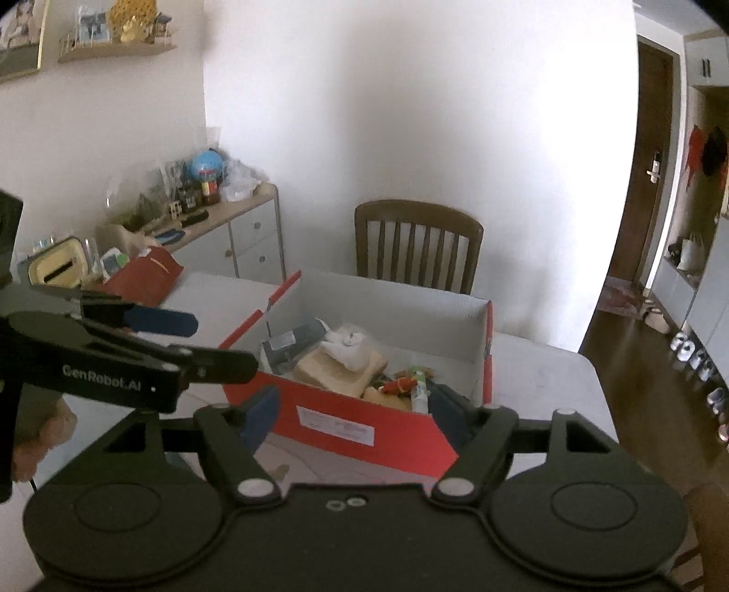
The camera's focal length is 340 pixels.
Which is farther from the spot the photo was taken from, the red cardboard box @ (x=346, y=424) or the red bag @ (x=146, y=278)? Answer in a sentence.
Of the pair the red cardboard box @ (x=346, y=424) and the red bag @ (x=146, y=278), the one farther out is the red bag.
How far from the camera would you say pixel (x=137, y=329) is? Answer in a sentence.
The camera is separated from pixel (x=137, y=329) by 7.9 inches.
I want to know how far pixel (x=469, y=377) is from the camera. Answer in a sentence.
Pixel (x=469, y=377) sits 17.6 inches from the camera.
Give me the range from the camera to pixel (x=126, y=426). Answer in a sentence.
The distance between the lens and pixel (x=126, y=426) is 2.8 inches.
